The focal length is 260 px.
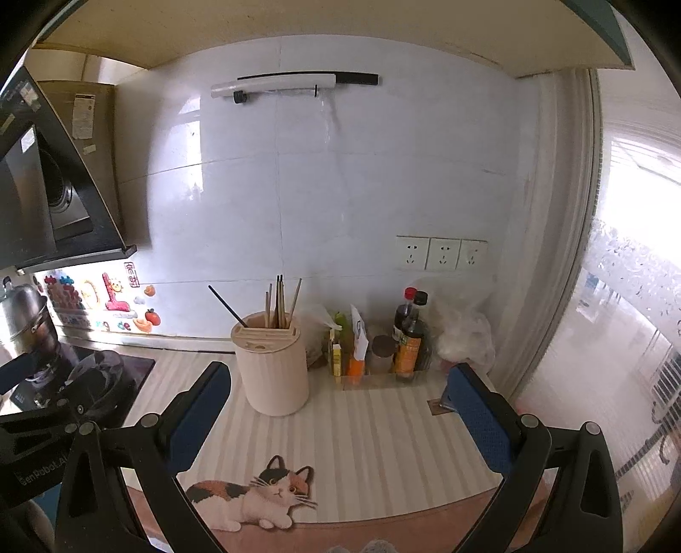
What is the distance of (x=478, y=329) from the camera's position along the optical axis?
58.9cm

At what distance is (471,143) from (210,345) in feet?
2.803

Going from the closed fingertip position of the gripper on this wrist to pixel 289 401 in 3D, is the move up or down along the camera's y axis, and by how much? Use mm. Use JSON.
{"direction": "down", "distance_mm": 196}

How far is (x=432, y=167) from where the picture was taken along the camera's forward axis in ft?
1.635

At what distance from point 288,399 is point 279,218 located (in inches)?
14.84

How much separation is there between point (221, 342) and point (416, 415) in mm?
545

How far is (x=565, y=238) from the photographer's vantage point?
468 mm

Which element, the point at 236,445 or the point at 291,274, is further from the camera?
the point at 291,274

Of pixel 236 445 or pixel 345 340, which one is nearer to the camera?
pixel 236 445

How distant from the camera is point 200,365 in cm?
61.4

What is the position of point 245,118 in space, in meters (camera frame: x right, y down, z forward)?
(-0.199, -0.338, 0.406)

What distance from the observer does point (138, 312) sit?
0.586 meters

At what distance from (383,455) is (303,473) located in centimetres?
16.0

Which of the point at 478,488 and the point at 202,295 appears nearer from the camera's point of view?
the point at 478,488

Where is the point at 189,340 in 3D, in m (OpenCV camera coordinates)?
(-0.453, 0.151, 0.643)

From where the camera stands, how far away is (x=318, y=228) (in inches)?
21.42

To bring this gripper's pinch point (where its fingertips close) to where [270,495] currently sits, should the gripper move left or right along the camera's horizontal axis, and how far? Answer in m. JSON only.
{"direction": "left", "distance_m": 0.133}

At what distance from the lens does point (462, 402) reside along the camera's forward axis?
9.3cm

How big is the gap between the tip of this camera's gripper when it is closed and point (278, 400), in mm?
414

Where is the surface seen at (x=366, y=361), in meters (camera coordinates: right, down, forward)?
(0.047, 0.165, 0.570)

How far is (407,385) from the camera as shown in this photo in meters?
0.600

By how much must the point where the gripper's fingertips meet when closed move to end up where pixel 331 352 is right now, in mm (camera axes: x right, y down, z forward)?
(-33, 104, 430)

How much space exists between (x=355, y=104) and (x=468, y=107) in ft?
0.854

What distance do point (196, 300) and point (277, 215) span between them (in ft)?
1.041

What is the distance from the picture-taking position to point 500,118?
436 millimetres
